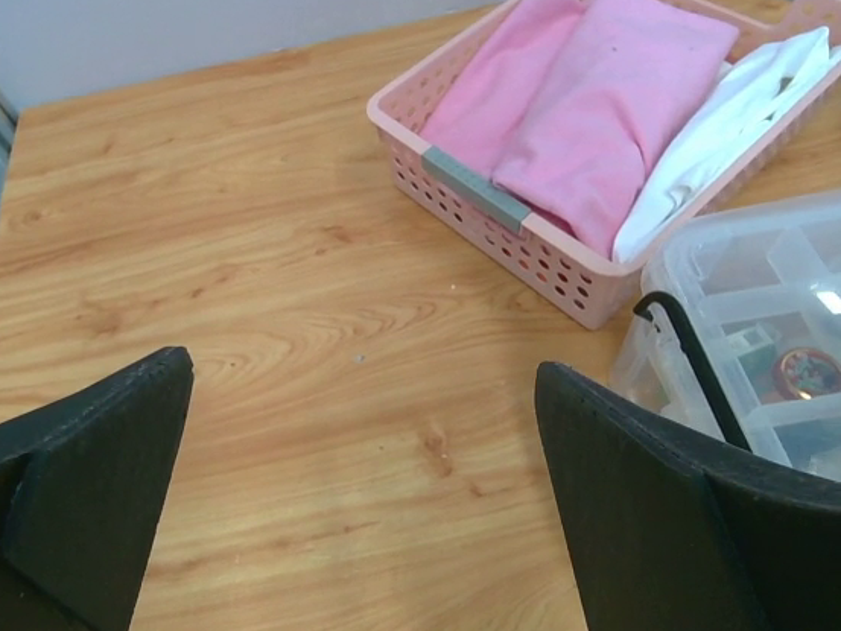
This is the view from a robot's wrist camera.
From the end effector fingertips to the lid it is 0.19 m.
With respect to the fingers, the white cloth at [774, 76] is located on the right.
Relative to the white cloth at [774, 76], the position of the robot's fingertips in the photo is lower.
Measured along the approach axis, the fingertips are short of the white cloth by 0.26 m.
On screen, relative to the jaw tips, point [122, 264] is higher.
